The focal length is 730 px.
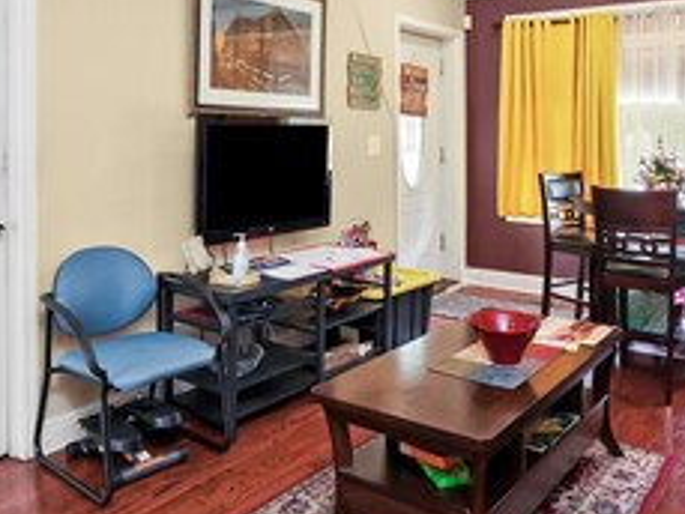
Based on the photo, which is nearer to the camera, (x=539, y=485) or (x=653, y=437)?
(x=539, y=485)

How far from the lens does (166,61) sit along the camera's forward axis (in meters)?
3.25

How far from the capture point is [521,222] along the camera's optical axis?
560cm

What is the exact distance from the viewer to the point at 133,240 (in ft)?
10.7

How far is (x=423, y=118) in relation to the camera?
17.8 feet

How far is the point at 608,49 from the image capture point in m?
4.92

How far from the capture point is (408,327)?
415cm

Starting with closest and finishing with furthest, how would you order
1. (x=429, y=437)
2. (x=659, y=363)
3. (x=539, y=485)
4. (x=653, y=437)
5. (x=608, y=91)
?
(x=429, y=437) → (x=539, y=485) → (x=653, y=437) → (x=659, y=363) → (x=608, y=91)

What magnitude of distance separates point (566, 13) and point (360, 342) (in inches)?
114

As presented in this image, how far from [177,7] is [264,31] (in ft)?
1.88

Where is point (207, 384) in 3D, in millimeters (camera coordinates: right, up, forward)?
(-554, -493, 3207)

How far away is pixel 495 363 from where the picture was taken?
7.91 ft

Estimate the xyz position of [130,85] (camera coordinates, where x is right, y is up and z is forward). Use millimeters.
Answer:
(-921, 774, 3128)

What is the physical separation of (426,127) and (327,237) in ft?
5.49

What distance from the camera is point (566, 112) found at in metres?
5.18

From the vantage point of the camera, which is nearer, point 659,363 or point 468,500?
point 468,500

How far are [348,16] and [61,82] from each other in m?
2.02

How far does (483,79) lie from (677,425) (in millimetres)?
3174

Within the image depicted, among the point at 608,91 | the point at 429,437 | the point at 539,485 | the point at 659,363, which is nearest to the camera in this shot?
the point at 429,437

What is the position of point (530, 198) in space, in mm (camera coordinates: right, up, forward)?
(1454, 489, 5506)

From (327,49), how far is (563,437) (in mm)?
2628

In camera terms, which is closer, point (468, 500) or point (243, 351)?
point (468, 500)

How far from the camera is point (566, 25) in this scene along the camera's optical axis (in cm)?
506
